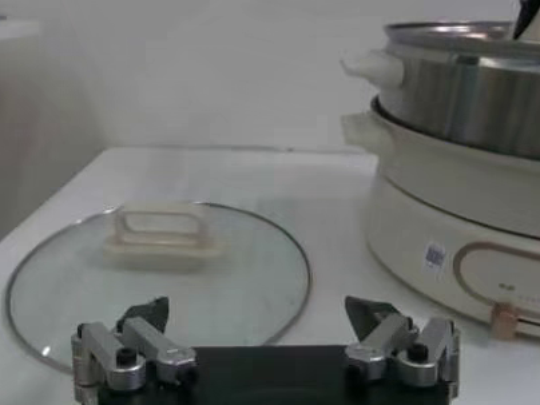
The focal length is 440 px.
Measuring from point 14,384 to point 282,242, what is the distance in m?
0.281

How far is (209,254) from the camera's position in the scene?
406 millimetres

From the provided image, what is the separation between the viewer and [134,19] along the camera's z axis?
0.670 m

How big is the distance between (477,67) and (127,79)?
0.565 meters

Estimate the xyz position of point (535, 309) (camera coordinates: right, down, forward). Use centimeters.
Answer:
(19.5, 7.9, 33.8)

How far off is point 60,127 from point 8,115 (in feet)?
0.305

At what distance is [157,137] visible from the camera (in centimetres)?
75.2

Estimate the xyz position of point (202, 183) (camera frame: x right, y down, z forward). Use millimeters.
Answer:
(-98, -27, 624)

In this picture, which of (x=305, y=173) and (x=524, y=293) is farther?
(x=305, y=173)

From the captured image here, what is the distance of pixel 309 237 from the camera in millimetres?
500

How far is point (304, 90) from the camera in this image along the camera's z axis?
71.8cm

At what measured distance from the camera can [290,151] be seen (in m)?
0.760

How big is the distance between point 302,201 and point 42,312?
0.342 m

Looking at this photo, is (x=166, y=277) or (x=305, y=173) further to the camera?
(x=305, y=173)

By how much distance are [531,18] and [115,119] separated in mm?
598

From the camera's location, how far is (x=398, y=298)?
0.405m

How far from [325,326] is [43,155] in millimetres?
630

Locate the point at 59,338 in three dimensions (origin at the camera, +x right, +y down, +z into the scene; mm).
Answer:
(-166, 107, 331)

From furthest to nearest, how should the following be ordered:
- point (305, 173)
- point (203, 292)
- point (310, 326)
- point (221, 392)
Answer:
point (305, 173) → point (203, 292) → point (310, 326) → point (221, 392)

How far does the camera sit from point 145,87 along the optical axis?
2.348 ft

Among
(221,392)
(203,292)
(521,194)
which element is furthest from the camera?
(203,292)

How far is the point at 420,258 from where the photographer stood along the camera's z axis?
15.10 inches

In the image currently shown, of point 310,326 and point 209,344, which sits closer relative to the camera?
point 209,344
